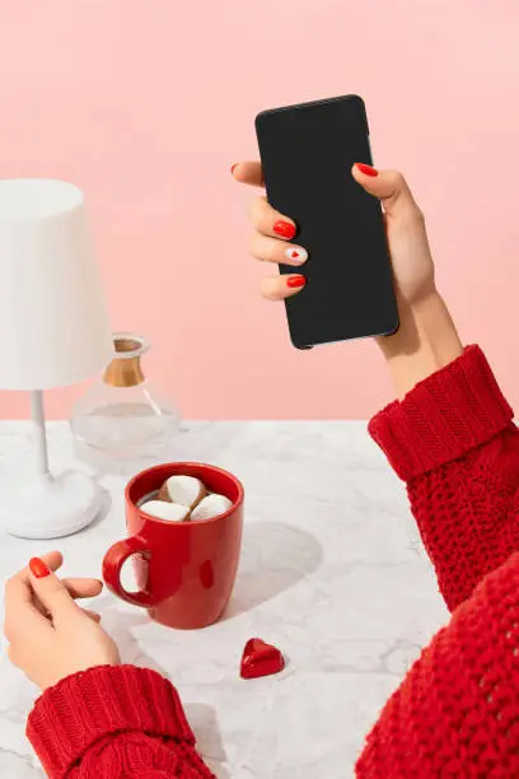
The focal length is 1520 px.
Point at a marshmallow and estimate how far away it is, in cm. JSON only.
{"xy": [166, 511], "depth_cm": 107.5}
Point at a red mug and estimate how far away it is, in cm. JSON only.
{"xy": [179, 551], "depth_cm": 105.5}
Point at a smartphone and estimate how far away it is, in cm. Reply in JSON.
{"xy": [330, 219], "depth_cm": 104.2}
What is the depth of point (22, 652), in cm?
100.9
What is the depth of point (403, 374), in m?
1.138
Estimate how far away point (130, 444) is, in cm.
131.1
